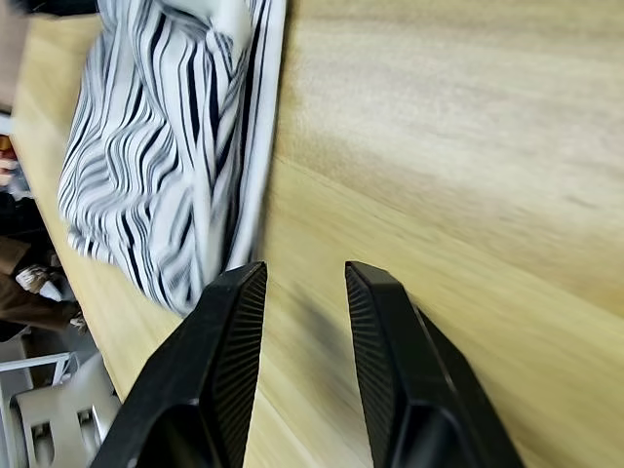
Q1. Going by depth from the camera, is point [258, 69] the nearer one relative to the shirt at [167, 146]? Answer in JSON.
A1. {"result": true}

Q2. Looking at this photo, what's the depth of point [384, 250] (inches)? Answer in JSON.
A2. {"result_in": 4.1}

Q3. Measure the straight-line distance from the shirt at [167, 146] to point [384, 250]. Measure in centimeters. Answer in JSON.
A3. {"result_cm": 14.0}

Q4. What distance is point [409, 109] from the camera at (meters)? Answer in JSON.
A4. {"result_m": 0.097}

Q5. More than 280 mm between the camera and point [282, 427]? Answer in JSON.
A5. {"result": false}

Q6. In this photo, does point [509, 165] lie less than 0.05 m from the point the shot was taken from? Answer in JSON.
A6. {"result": false}

